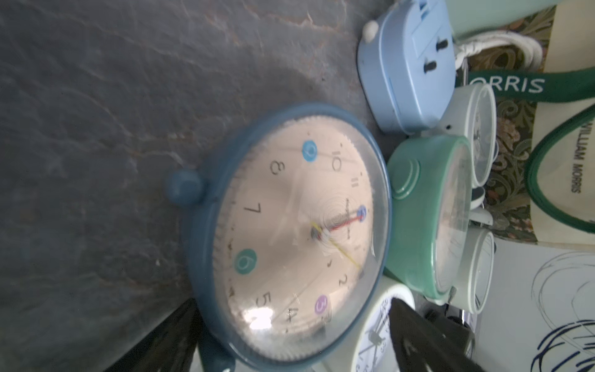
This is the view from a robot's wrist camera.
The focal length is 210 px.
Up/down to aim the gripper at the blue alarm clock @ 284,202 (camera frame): up
